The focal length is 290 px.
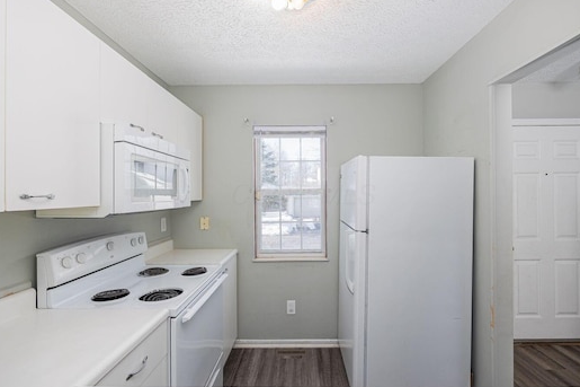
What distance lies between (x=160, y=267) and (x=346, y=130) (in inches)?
77.3

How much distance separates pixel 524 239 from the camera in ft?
8.71

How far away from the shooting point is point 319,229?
9.42 ft

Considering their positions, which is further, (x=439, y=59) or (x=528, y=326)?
(x=528, y=326)

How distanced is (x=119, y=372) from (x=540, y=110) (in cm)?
362

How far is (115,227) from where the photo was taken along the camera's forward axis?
6.87ft

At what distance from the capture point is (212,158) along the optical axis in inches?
112

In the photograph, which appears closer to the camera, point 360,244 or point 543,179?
point 360,244

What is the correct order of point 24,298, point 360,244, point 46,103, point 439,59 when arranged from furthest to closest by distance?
point 439,59 → point 360,244 → point 24,298 → point 46,103

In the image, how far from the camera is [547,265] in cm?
263

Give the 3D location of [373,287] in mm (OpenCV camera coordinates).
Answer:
(546, 607, 1889)

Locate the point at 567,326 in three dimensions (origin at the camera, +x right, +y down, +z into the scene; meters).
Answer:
(2.57, 1.23, 2.61)

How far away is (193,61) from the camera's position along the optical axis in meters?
2.36

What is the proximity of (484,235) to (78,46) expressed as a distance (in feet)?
7.67

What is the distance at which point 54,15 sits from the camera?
119 cm

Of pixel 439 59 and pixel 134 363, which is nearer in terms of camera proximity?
pixel 134 363

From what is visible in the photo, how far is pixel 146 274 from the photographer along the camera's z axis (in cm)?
204

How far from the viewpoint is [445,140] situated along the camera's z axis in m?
2.30

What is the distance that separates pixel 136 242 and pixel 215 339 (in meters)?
0.87

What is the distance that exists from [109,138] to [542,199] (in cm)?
345

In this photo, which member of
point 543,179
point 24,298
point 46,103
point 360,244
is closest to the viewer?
point 46,103

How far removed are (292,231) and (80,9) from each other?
86.4 inches

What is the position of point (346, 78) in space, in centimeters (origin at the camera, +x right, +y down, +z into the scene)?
(52, -104, 265)
